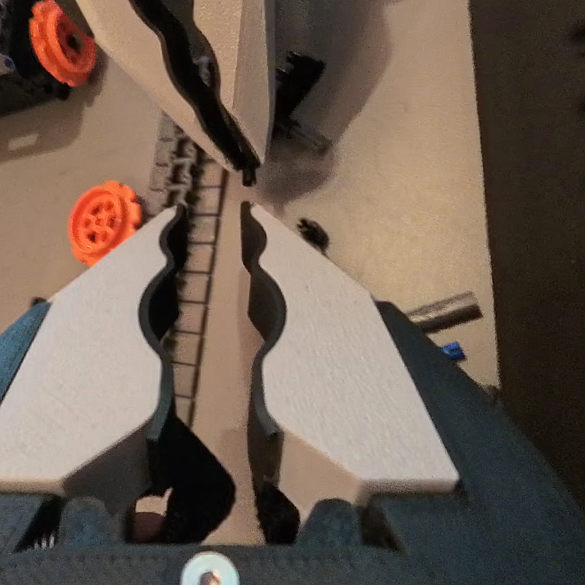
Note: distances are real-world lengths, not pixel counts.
The vector from the point at (x=171, y=334) to the point at (x=211, y=329) has a length of 0.7in.
The camera sees the point at (x=286, y=502) at a depth of 6.3in.
Between the point at (x=211, y=329) and the point at (x=32, y=499), the object deeper in the scene is the point at (x=211, y=329).
The point at (x=182, y=454) has a depth from the camera of 6.9in.
In this image, the depth of the point at (x=171, y=334) is roughly 7.3in.
The z-distance from the camera to the point at (x=411, y=305) is 6.3in.
